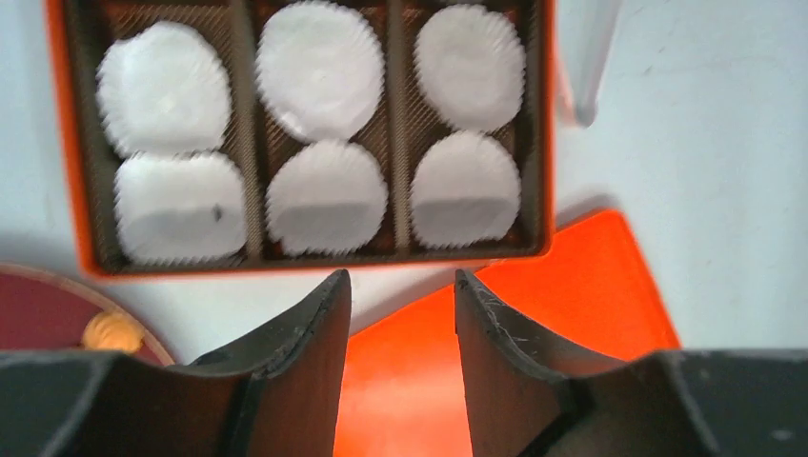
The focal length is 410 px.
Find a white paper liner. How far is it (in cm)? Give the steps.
Location: (164, 85)
Edge pixels: (153, 26), (172, 156)
Size in the image = √((172 − 153)² + (156 − 26)²) = 131 px
Actual size ≈ 9.0 cm
Depth = focal length × actual size / size in the image = 410 × 9.0 / 131 = 28.2 cm
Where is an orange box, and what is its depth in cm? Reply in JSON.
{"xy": [262, 259], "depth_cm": 29.7}
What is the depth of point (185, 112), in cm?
29.5
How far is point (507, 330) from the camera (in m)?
0.089
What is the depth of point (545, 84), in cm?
29.6
